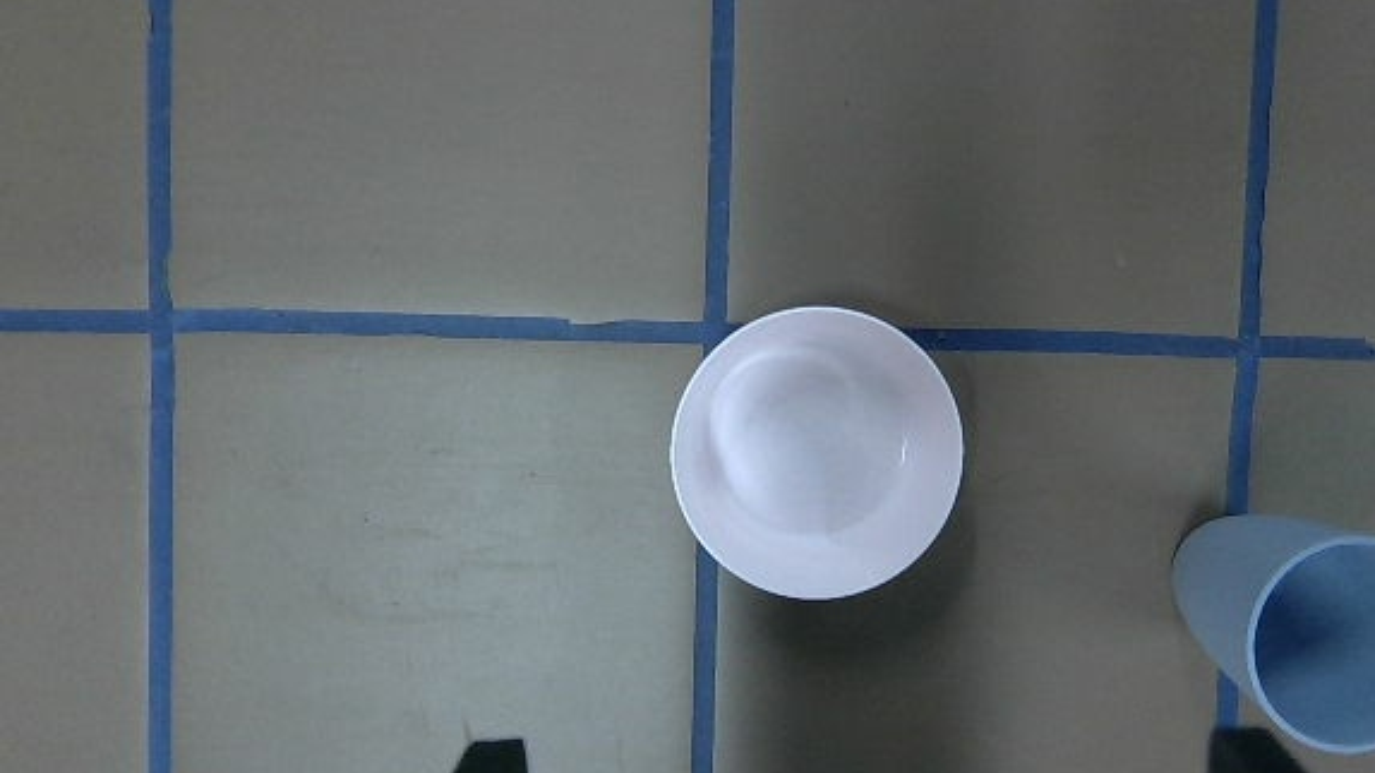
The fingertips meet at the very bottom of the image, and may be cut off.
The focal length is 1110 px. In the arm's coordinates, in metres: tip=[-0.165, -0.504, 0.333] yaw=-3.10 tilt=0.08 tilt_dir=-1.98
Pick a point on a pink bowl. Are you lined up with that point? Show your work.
Pink bowl: pixel (819, 452)
Where the gripper would land: (778, 460)
Offset right in the picture ≈ 0.019 m
Offset up in the picture ≈ 0.004 m
Picture right, in the arm's axes = (cos(yaw), sin(yaw)) = (cos(-3.10), sin(-3.10)) = (-0.999, -0.042)
Picture up, in the arm's axes = (-sin(yaw), cos(yaw)) = (0.042, -0.999)
Move = offset right * picture right + offset up * picture up = 0.019 * (-0.999, -0.042) + 0.004 * (0.042, -0.999) = (-0.019, -0.005) m
New position = tip + move = (-0.165, -0.504) + (-0.019, -0.005) = (-0.184, -0.509) m
Length of the move = sqrt((-0.019)^2 + (-0.005)^2) = 0.01965 m
Lined up (within 0.02 m)? 0.01965 < 0.02, so yes
